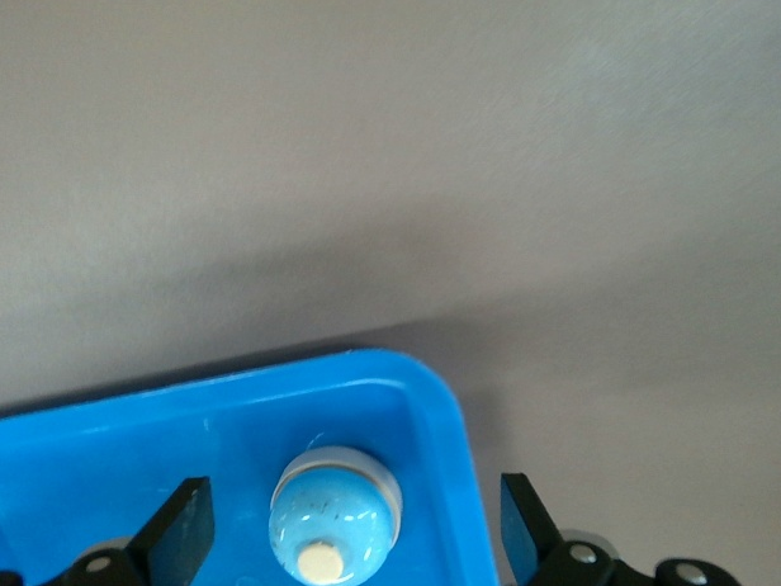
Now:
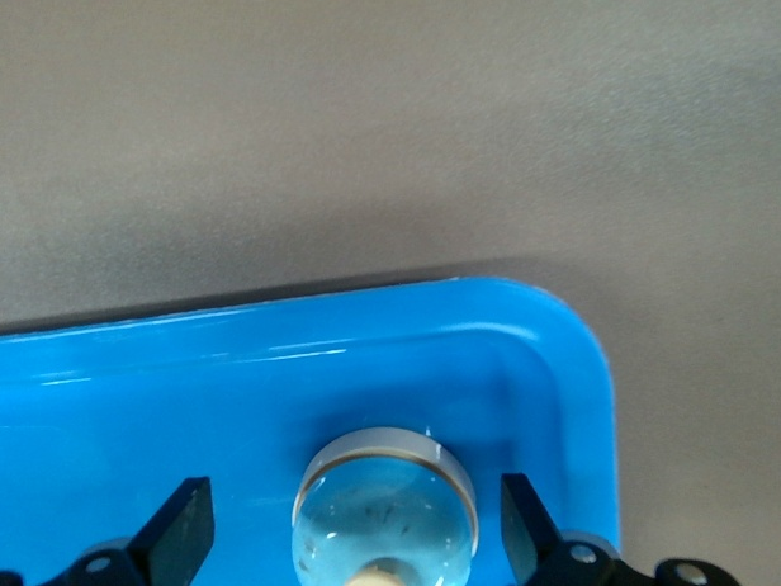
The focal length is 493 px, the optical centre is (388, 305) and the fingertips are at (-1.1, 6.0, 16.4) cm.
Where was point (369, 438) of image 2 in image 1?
[317, 454]
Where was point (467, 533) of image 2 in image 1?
[388, 517]
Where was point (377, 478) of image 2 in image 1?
[320, 483]
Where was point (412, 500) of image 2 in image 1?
[343, 496]
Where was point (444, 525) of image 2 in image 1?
[369, 512]
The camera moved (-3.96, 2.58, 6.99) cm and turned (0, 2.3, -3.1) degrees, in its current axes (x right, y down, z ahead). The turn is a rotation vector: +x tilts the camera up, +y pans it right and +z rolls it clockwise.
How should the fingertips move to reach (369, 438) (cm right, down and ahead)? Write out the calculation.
In image 1: (317, 454)
Lens distortion: small
Without the rotation = (317, 454) rotated by (0, -2.3, 3.1) degrees = (289, 450)
Disparity in x = 289 - 369 = -80 px
Pixels from centre = 289 - 388 = -99 px
Depth = (focal length × move right - pixels from centre × move ahead) / disparity = (493 × (-3.96) - (-99) × 6.99) / (-80) = (-1952.28 - (-692.01)) / (-80) = -1260.27 / (-80) = 15.8 cm
Right of the camera = (x - centre x) × depth / focal length = (369 - 388) × 15.8 / 493 = -0.6 cm
Down from the camera = (y - centre y) × depth / focal length = (438 - 305) × 15.8 / 493 = 4.3 cm
Offset = (right, down, depth) - fingertips = (-0.6, 4.3, 15.8) - (-1.1, 6.0, 16.4) = (0.5, -1.7, -0.6) cm
Would closing now pinch that exact spot? maybe
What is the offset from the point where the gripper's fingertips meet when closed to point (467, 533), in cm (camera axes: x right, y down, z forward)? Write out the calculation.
In image 1: (388, 517)
Lens distortion: small
Without the rotation = (388, 517) rotated by (0, -2.3, 3.1) degrees = (357, 516)
Disparity in x = 357 - 467 = -110 px
Pixels from centre = 357 - 388 = -31 px
Depth = (focal length × move right - pixels from centre × move ahead) / disparity = (493 × (-3.96) - (-31) × 6.99) / (-110) = (-1952.28 - (-216.69)) / (-110) = -1735.59 / (-110) = 15.8 cm
Right of the camera = (x - centre x) × depth / focal length = (467 - 388) × 15.8 / 493 = 2.5 cm
Down from the camera = (y - centre y) × depth / focal length = (533 - 305) × 15.8 / 493 = 7.3 cm
Offset = (right, down, depth) - fingertips = (2.5, 7.3, 15.8) - (-1.1, 6.0, 16.4) = (3.6, 1.3, -0.6) cm
Would closing now pinch that exact spot? maybe
